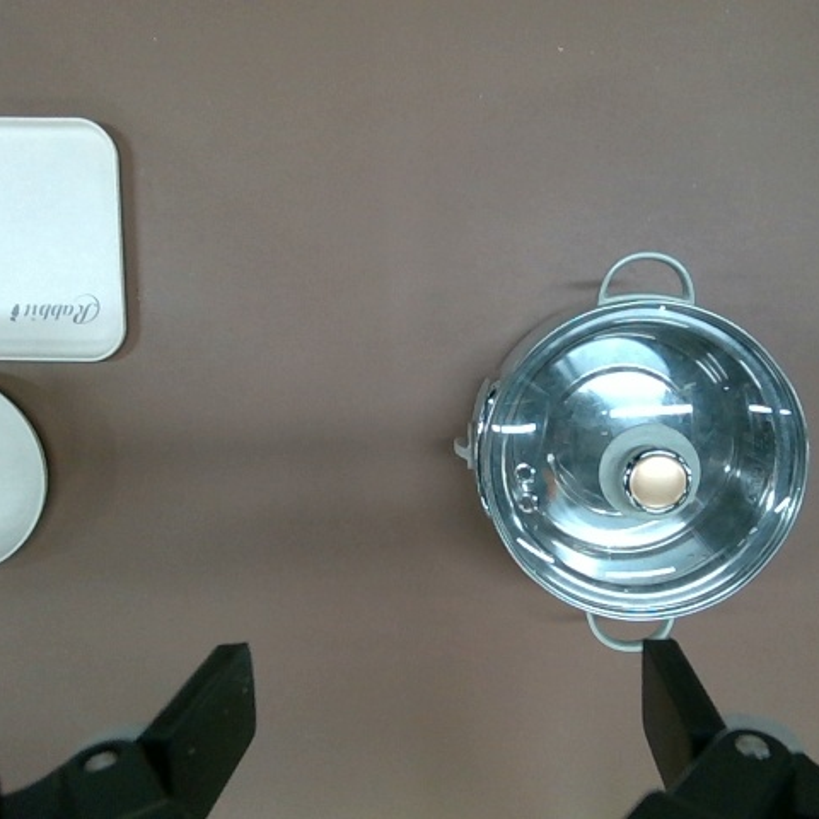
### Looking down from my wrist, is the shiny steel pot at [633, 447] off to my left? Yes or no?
no

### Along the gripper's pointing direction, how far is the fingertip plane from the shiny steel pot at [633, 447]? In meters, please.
0.289 meters

